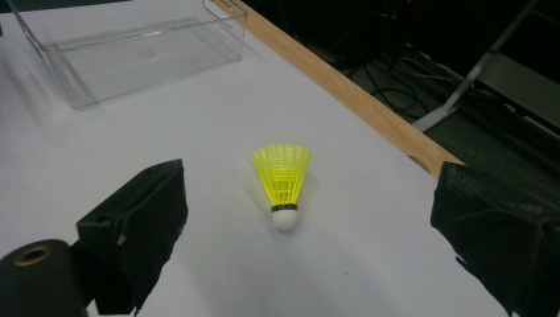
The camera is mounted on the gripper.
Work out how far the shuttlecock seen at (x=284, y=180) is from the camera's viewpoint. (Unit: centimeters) Roughly 28.5 centimeters from the viewpoint.
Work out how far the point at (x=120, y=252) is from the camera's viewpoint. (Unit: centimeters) Roughly 5.9 centimeters from the viewpoint.
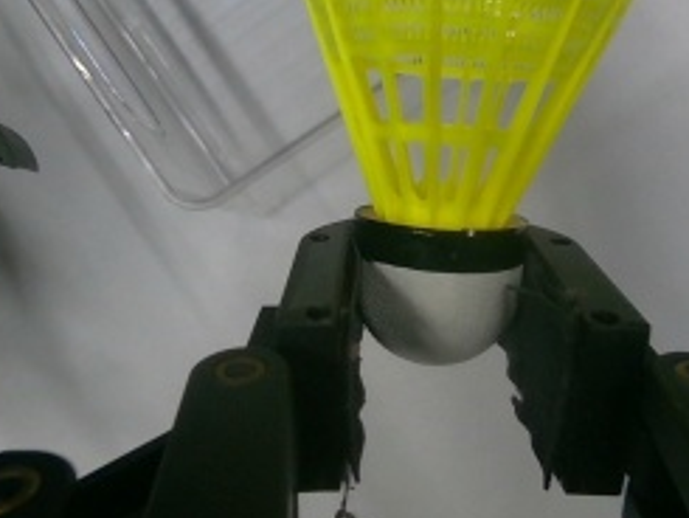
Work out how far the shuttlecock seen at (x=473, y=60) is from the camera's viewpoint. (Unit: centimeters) Roughly 6.8 centimeters from the viewpoint.
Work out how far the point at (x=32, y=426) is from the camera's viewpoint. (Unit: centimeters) Roughly 24.7 centimeters from the viewpoint.
